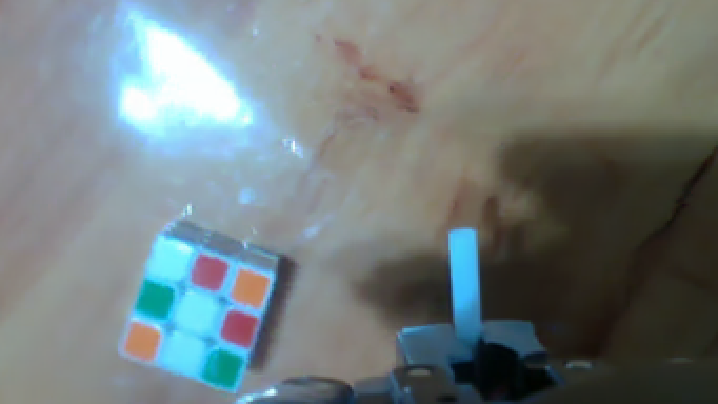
Is the point at (645,232) more remote from the camera than the point at (226,261)?
Yes.
What's the camera's distance to the point at (632,295) in centimeters? Digits only.
47.9
How far is the point at (481,200) from the point at (186,226) in centimeters? Digits only.
14.4
Say the depth of the point at (439,125). Answer in centimeters. Digits only.
46.6
I'm checking: the point at (481,200) further than 30cm from the camera?
Yes.
Compute the depth of the point at (186,226) in camera coordinates. Answer in centimeters. Digits only.
45.5
